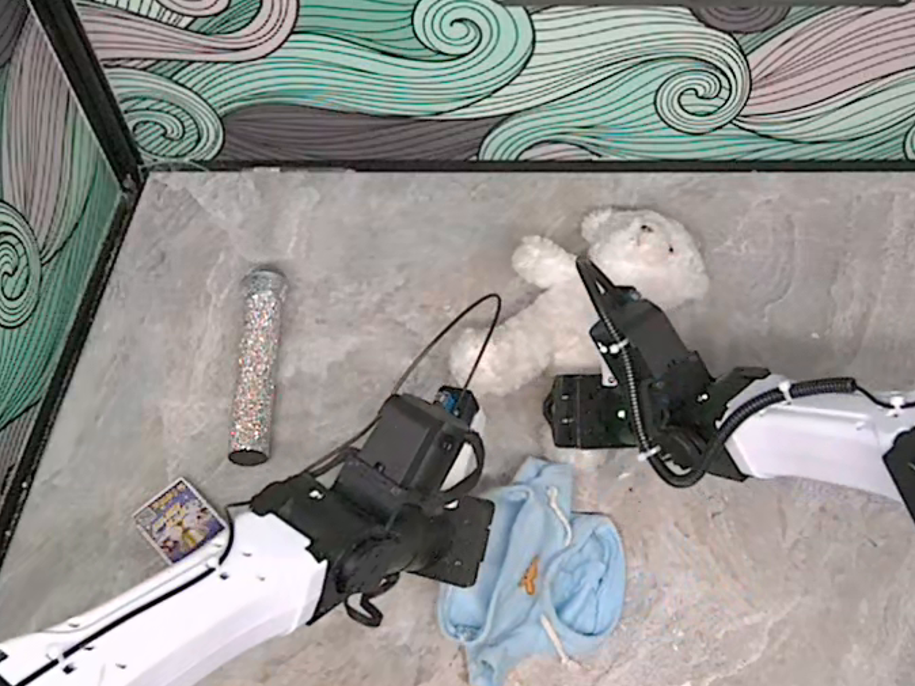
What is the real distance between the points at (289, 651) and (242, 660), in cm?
4.1
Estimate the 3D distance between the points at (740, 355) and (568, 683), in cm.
38.7
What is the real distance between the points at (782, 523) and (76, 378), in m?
0.74
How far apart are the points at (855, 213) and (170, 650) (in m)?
0.92
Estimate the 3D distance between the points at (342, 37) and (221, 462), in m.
0.50
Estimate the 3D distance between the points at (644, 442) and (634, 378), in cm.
4.9
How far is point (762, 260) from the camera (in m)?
1.15
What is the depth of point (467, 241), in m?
1.16
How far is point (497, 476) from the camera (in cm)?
96.0
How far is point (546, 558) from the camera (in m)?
0.88
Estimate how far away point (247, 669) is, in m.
0.85
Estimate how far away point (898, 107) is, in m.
1.21
